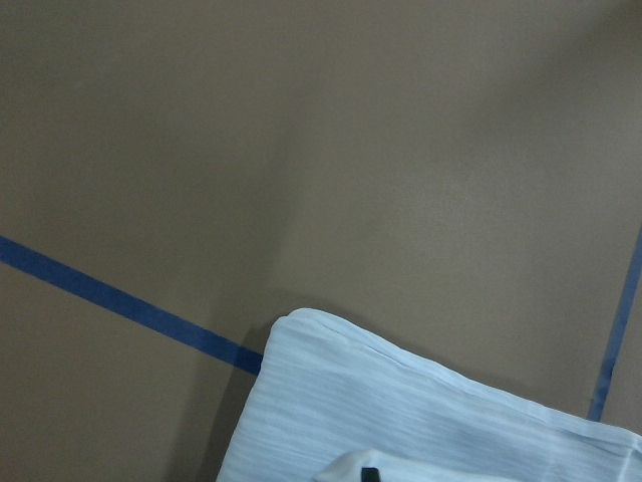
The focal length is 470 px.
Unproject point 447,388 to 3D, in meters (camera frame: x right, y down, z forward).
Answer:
(0.066, 0.075, 0.244)

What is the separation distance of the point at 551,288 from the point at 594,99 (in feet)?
0.424

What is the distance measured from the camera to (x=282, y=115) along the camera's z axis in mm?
241

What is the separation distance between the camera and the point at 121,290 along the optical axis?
20.8 cm

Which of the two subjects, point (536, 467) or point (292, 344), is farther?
point (536, 467)

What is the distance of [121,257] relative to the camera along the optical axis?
0.208m

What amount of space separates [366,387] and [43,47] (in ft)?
0.716

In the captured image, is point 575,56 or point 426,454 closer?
point 426,454

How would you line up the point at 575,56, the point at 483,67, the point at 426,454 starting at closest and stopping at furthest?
the point at 426,454 < the point at 483,67 < the point at 575,56

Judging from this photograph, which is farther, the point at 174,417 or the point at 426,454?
the point at 426,454

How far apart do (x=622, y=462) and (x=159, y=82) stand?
1.079 feet

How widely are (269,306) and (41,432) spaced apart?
10.8cm

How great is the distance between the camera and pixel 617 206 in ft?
0.976

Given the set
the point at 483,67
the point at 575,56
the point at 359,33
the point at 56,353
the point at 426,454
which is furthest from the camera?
the point at 575,56

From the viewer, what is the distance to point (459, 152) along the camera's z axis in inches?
10.61

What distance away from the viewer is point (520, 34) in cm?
29.0

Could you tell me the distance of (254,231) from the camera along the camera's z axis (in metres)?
0.228

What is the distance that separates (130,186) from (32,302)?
0.065 m

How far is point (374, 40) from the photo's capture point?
0.261m

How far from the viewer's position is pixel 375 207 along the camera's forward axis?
24.9cm

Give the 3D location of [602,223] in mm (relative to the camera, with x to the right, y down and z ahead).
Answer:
(177, -13, 293)

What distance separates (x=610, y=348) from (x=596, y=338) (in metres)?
0.012

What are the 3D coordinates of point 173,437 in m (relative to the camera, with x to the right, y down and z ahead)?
(-0.066, 0.086, 0.207)
